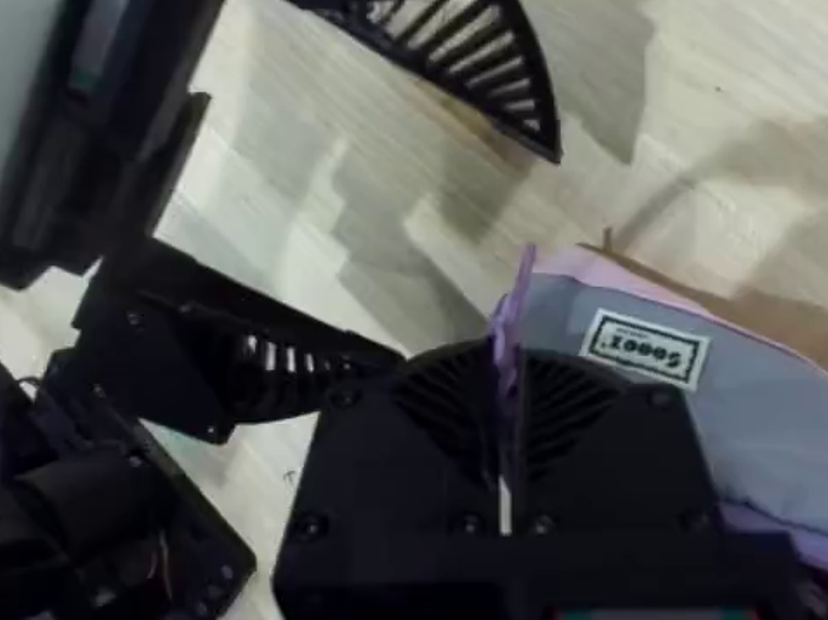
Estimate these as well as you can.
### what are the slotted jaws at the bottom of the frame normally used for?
Gripping and holding objects

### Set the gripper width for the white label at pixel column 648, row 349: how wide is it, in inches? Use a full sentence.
The white label at pixel column 648, row 349 has a width of 0.7 inches.

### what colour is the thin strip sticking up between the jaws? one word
Purple

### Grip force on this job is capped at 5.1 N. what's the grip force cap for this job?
The grip force is capped at 5.1 N.

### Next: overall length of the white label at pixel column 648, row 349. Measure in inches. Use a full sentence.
The physical length of the white label at pixel column 648, row 349 comes to roughly 1.5 inches.

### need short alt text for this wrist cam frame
Robot grippers working on a fabric item

